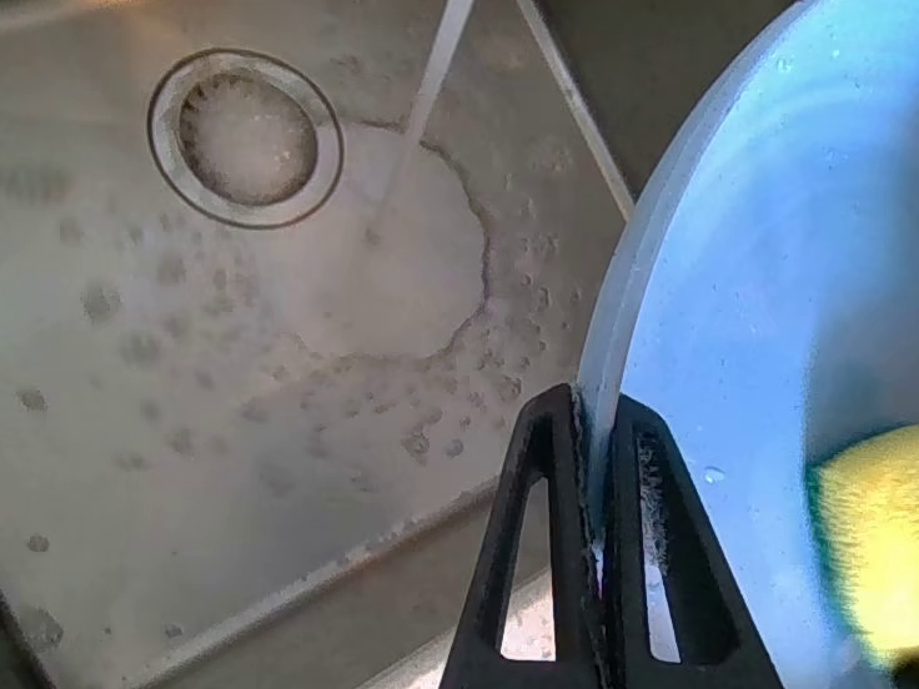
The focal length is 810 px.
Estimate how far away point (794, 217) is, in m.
0.167
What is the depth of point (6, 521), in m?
0.409
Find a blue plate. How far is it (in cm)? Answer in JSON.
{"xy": [879, 275], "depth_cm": 18.6}
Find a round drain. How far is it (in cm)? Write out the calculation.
Location: (246, 137)
Opposite edges: (150, 115), (340, 162)
Span in pixels = √((340 − 150)² + (162 − 115)²) = 196 px
True span ≈ 11.3 cm
Depth = focal length × true span / span in pixels = 810 × 11.3 / 196 = 46.7 cm
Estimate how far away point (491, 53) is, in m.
0.566
